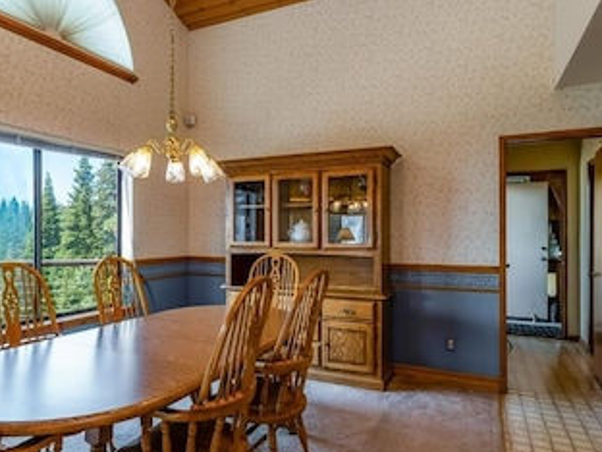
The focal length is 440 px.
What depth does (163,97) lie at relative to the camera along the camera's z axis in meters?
4.31

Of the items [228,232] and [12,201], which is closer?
[12,201]

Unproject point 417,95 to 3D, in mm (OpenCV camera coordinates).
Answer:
(919, -1063, 3842)

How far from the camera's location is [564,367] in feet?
13.9

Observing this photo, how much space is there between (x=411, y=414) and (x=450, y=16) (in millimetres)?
3058

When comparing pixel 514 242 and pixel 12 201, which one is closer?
pixel 12 201

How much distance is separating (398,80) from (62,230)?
120 inches

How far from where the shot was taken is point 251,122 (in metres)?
4.39

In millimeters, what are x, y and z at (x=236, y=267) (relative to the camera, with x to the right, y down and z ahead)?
(-649, 403, 4109)

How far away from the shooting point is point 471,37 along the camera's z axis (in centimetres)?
371

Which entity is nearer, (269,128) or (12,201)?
(12,201)

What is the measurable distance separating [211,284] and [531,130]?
10.3 feet

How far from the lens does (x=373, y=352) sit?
349 centimetres

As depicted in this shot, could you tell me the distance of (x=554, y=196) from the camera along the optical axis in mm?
5745

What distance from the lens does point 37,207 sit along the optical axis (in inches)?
124

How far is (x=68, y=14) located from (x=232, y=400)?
335 cm

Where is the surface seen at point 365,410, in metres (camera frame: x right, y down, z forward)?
(0.41, 1.28, 3.07)

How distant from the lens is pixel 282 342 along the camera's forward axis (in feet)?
6.62

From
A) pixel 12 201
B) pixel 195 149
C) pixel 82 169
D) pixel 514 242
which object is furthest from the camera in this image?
pixel 514 242

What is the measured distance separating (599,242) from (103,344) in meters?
4.05

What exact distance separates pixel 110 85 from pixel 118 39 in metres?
0.48

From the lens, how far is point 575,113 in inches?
136

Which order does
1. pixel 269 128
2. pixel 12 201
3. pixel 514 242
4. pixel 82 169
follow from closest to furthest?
1. pixel 12 201
2. pixel 82 169
3. pixel 269 128
4. pixel 514 242
